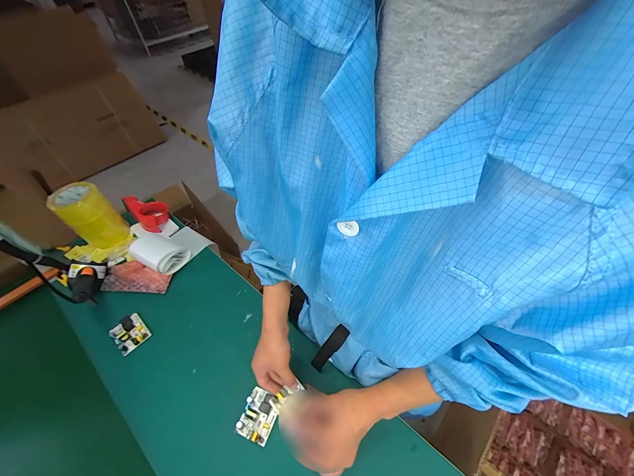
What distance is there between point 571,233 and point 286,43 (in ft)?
0.723

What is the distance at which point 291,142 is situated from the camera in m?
0.243

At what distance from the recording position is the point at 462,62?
15.6cm

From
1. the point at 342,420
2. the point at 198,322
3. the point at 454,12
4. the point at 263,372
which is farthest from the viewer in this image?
the point at 198,322

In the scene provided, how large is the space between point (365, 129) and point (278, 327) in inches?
14.78

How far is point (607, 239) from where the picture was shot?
0.152 m

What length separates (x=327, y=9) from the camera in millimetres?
164

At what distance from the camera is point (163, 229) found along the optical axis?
2.782 ft

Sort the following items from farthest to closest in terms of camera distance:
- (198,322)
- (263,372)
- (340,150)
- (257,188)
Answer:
(198,322), (263,372), (257,188), (340,150)

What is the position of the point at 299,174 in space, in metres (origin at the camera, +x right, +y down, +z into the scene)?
(-0.016, -0.061, 0.257)

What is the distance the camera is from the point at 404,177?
17.9cm

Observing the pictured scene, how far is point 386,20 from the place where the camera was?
16.7 centimetres

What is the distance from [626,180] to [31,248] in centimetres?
107.7

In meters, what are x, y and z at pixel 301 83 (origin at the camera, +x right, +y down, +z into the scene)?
(-0.012, -0.121, 0.210)

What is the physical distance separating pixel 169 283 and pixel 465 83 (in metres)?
0.765

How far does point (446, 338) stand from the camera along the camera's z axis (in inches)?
8.77

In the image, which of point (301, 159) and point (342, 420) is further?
point (342, 420)

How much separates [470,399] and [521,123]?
12.38 inches

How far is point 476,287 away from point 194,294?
0.678 m

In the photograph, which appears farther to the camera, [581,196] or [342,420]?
[342,420]

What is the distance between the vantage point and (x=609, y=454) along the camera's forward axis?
2.137ft

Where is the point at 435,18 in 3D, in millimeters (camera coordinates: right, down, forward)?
(68, -127, 156)

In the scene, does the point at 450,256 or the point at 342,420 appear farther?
the point at 342,420
